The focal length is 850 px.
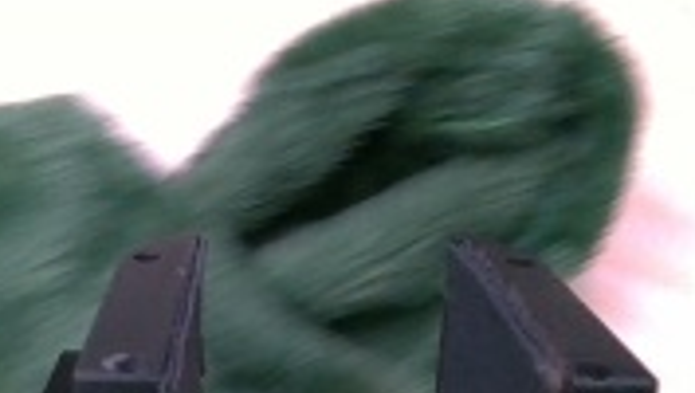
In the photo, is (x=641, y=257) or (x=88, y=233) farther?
(x=641, y=257)

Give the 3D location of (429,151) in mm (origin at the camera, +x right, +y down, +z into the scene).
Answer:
(16, -9, 173)

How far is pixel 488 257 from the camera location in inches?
3.91

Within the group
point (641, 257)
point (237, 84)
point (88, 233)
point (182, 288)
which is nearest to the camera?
point (182, 288)

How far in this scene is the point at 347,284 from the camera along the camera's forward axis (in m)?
0.16

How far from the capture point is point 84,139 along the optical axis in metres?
0.16

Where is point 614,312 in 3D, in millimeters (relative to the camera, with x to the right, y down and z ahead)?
(57, 26, 194)

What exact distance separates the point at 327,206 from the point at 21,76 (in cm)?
10.3

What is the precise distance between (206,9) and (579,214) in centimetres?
12.1

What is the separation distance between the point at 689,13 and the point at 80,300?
0.19 m

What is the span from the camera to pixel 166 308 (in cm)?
8.2

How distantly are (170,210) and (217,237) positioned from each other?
0.01 m

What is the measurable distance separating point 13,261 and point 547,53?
4.07 inches

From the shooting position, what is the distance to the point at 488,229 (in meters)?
0.17

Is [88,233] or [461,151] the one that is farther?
[461,151]

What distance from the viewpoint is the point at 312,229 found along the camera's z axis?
16.9 cm

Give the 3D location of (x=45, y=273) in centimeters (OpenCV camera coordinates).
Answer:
(-5.0, 1.3, 13.5)

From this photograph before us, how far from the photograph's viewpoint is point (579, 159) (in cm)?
17.0

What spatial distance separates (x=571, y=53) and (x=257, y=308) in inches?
2.96

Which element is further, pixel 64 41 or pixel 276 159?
pixel 64 41

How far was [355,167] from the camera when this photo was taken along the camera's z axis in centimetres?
17.3

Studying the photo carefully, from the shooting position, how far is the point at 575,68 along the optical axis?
16.7 cm

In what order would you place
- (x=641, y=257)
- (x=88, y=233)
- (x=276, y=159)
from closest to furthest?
1. (x=88, y=233)
2. (x=276, y=159)
3. (x=641, y=257)
